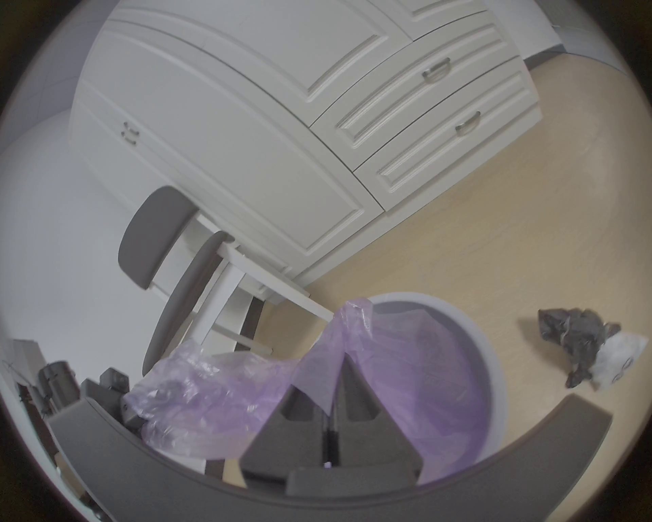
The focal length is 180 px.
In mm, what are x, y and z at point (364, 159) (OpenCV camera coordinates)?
(116, -302, 472)

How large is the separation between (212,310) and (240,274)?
92 millimetres

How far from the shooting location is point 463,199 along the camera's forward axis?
44.8cm

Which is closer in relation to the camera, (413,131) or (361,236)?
(413,131)

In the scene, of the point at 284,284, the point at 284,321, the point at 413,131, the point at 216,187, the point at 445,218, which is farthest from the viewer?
the point at 284,321

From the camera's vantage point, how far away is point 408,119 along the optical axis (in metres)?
0.381

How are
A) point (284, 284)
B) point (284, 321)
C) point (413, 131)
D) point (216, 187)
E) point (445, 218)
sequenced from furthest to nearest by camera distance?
point (284, 321) > point (216, 187) > point (445, 218) > point (413, 131) > point (284, 284)

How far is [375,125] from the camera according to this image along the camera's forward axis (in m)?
0.405

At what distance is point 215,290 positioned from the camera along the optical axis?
1.002 feet

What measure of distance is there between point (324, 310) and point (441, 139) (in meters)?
0.599

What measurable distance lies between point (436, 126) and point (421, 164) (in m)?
0.128

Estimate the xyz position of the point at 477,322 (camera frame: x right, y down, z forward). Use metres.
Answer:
(0.297, 0.118, 0.268)

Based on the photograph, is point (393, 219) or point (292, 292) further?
point (393, 219)

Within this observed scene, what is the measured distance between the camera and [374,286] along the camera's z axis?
0.547 metres

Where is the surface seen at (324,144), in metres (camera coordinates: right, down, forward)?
(-0.003, -0.339, 0.453)

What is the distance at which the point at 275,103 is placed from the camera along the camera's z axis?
0.371 m

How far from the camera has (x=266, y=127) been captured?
1.363 ft

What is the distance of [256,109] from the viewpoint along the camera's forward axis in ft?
1.246

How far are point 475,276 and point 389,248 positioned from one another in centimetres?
31.3

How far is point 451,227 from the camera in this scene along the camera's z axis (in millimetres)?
437

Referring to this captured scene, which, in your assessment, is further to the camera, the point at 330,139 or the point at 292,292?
the point at 330,139

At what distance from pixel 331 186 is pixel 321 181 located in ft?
0.118

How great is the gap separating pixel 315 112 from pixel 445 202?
1.601 feet
